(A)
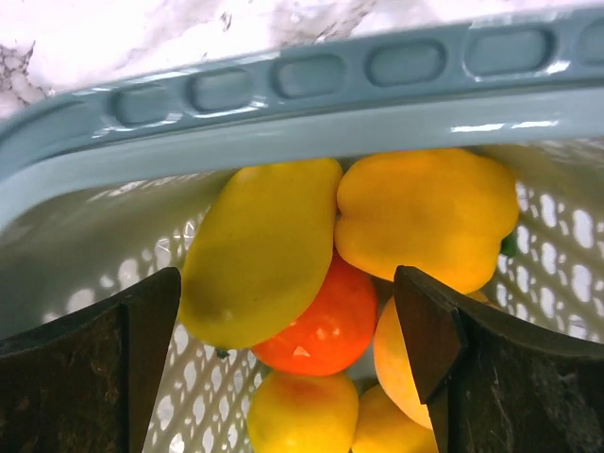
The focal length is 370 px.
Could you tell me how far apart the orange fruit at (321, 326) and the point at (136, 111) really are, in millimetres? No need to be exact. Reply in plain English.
Measured in 3D, the distance from the orange fruit at (321, 326) to the point at (136, 111) is 138mm.
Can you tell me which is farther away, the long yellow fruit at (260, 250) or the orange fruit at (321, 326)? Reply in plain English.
For the long yellow fruit at (260, 250) versus the orange fruit at (321, 326), the deeper object is the orange fruit.
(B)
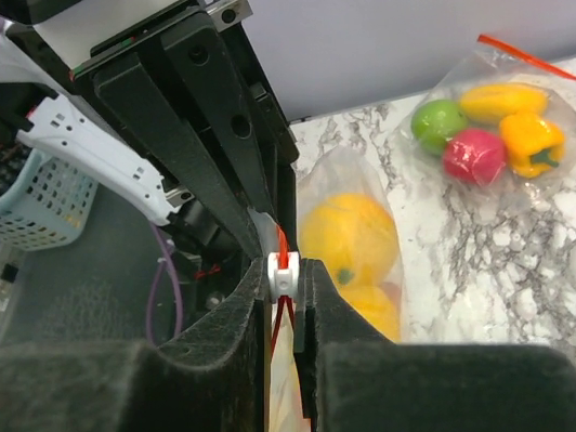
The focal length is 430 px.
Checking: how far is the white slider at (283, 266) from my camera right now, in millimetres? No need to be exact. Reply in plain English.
The z-distance from the camera to the white slider at (283, 266) is 134mm.
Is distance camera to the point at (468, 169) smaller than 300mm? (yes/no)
no
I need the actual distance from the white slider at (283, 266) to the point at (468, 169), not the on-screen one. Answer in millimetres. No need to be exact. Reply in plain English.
The direct distance between the white slider at (283, 266) and the point at (468, 169) works out to 469mm.
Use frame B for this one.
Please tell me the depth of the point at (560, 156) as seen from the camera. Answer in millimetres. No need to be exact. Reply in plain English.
The distance from the camera to the point at (560, 156) comes out to 536mm.
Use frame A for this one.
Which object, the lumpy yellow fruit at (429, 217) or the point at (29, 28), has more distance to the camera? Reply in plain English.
Between the point at (29, 28) and the lumpy yellow fruit at (429, 217), the one that lies farther from the camera is the point at (29, 28).
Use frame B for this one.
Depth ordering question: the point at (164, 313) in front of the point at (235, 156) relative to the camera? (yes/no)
no
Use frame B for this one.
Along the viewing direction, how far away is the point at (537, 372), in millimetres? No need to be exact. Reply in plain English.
From the look of it, the point at (537, 372) is 32mm from the camera.
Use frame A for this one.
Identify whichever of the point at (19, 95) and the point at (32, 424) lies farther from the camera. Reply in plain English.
From the camera's viewpoint, the farther of the point at (19, 95) and the point at (32, 424) is the point at (19, 95).
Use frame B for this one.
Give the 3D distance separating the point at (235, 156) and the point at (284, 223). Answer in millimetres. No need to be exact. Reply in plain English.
The point at (235, 156) and the point at (284, 223) sit about 49mm from each other.
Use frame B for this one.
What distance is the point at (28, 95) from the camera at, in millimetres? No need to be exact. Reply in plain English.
The photo places the point at (28, 95) at a depth of 470mm.
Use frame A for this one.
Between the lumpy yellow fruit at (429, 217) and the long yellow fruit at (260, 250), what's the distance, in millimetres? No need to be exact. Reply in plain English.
The distance of the lumpy yellow fruit at (429, 217) from the long yellow fruit at (260, 250) is about 74mm.
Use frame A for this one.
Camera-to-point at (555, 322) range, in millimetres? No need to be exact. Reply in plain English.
The z-distance from the camera to the point at (555, 322) is 167mm.
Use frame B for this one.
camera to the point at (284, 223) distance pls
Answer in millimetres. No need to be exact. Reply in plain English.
The point at (284, 223) lies at roughly 216mm from the camera.
